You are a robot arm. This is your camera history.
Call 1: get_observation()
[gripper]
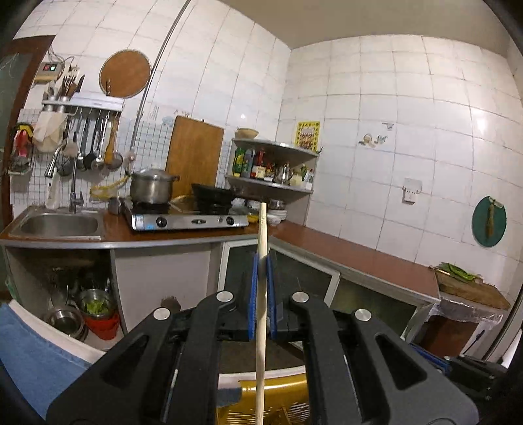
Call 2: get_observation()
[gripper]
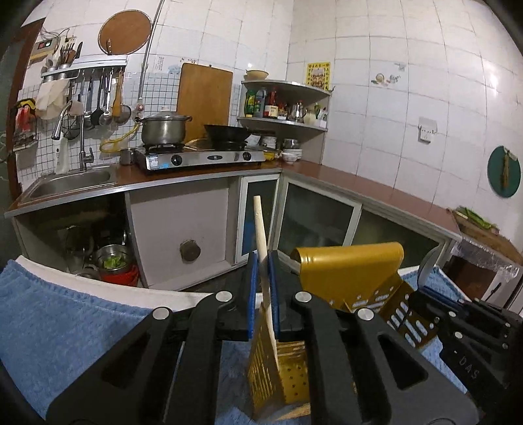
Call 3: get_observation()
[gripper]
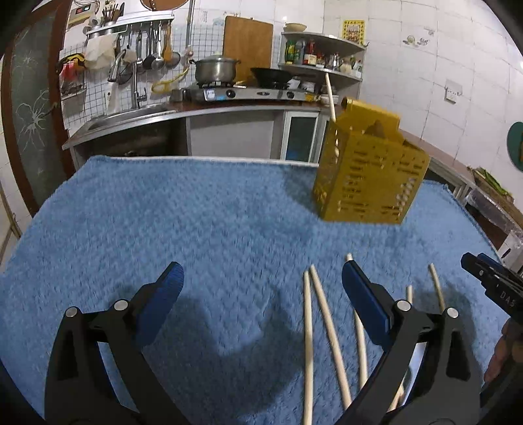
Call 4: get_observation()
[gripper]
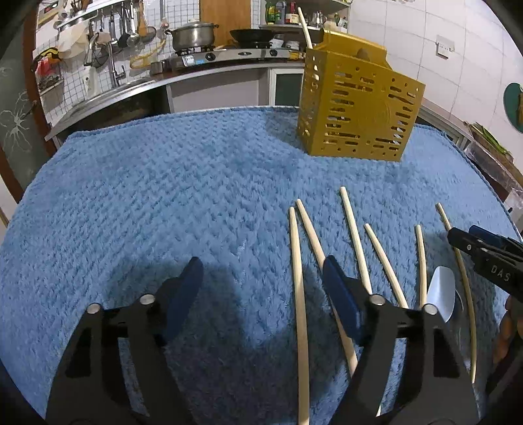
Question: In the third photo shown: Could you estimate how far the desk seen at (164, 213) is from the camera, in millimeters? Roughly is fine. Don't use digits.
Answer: two hundred fifty-three millimetres

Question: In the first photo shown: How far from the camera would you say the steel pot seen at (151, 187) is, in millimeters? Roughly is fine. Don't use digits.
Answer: eight hundred ninety-eight millimetres

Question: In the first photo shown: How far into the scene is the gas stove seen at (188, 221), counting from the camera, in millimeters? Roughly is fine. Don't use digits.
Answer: nine hundred seventy-three millimetres

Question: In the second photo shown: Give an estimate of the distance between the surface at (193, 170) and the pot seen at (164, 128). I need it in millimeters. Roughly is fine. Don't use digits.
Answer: two hundred sixty-six millimetres

